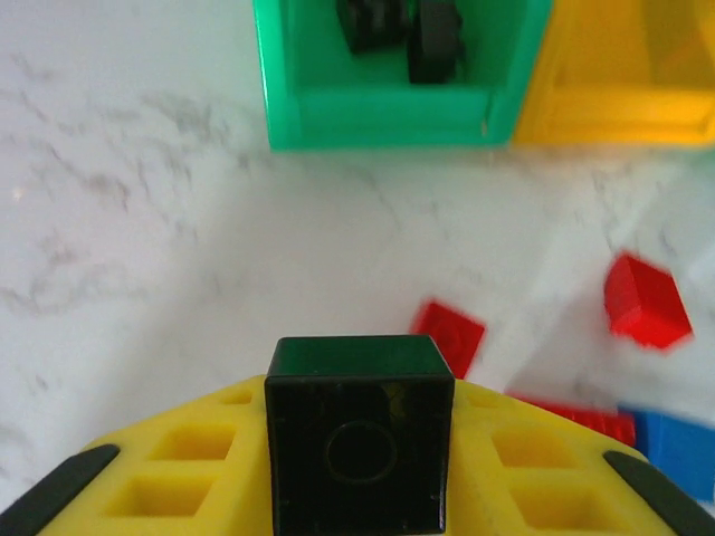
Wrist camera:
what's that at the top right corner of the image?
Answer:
It's an orange-yellow plastic bin, only partly in view.
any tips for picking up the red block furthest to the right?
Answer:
Line the jaws up with its angled sides, then grip gently.
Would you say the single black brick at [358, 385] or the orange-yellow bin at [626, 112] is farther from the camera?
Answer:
The orange-yellow bin
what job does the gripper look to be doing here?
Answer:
Sorting blocks into bins, probably by colour.
